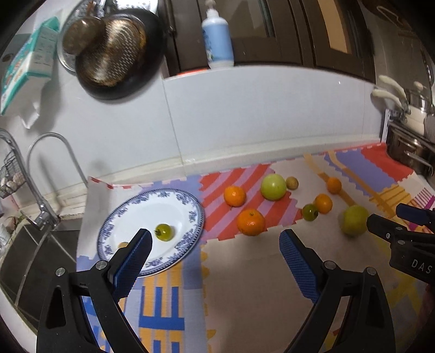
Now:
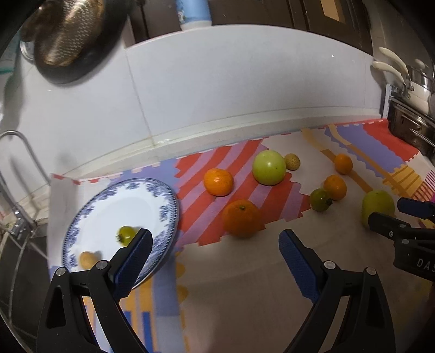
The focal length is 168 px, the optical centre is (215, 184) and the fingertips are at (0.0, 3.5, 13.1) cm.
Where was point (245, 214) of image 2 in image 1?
[254, 218]
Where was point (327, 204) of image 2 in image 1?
[315, 215]
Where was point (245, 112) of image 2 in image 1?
[258, 140]
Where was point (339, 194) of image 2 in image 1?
[325, 208]
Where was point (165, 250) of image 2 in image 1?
[194, 242]
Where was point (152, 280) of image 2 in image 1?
[182, 263]
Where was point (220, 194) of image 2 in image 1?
[235, 205]
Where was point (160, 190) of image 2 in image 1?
[188, 199]
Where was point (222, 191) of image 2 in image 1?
[237, 202]
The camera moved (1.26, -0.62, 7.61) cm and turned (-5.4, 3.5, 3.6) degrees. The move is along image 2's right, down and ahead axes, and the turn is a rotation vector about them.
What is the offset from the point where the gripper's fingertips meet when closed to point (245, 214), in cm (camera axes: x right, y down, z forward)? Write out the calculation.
Same point in image 1: (254, 218)
Lens distortion: too large to triangulate
Depth by eye ≈ 16.2 cm
Right of the camera = (x - centre x) * depth / focal length = (245 - 215) * 16.2 / 168 = 2.9 cm
Down from the camera = (y - centre y) * depth / focal length = (214 - 184) * 16.2 / 168 = 2.9 cm
Offset = (right, down, depth) - fingertips = (2.9, 2.9, 16.2) - (0.0, 3.5, 13.1) = (2.9, -0.6, 3.1) cm
Between the fingers? no
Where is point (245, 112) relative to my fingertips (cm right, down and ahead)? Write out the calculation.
Same point in image 1: (258, 140)
Lens distortion: small
With the camera's turn undone = (258, 140) rotated by (5.4, -3.5, -3.6) degrees = (245, 121)
Shift in y = 121 - 112 = 9 px, too small to triangulate
Depth by eye ≈ 30.3 cm
Right of the camera ≈ 5.9 cm
Down from the camera ≈ -14.2 cm
Offset = (right, down, depth) - fingertips = (5.9, -14.2, 30.3) - (0.0, 3.5, 13.1) = (5.9, -17.7, 17.2) cm
Between the fingers? no
